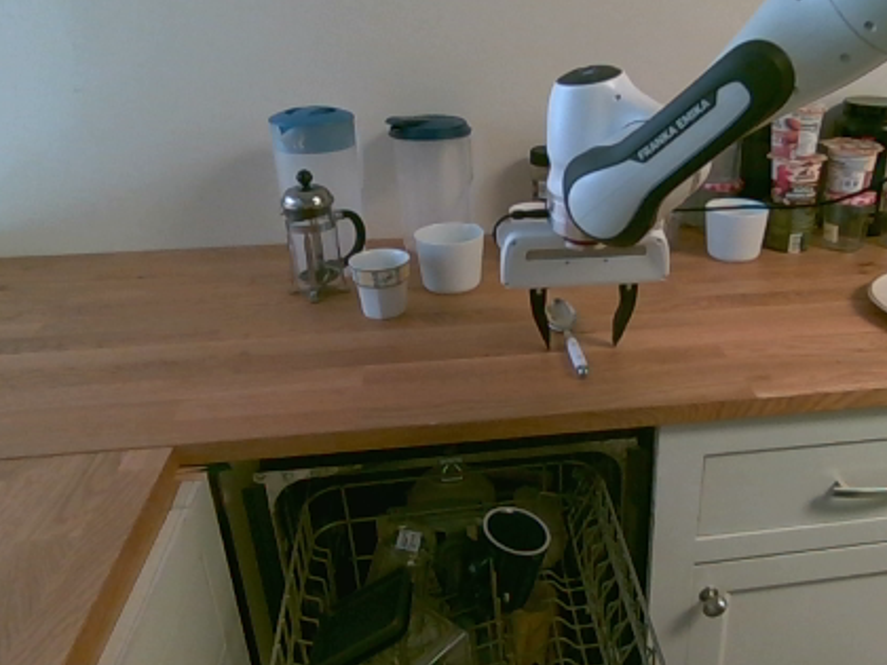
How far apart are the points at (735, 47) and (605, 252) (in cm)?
33.8
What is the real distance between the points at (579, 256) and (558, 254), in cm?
2.5
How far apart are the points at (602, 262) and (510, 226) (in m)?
0.116
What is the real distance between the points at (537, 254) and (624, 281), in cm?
11.1
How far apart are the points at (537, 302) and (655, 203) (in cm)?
29.1
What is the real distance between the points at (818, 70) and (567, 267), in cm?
39.2
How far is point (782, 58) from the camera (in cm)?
67.3
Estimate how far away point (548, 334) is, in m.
1.054
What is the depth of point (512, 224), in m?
0.967
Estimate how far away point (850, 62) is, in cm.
67.3
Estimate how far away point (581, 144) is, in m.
0.872
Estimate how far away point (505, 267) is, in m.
0.983
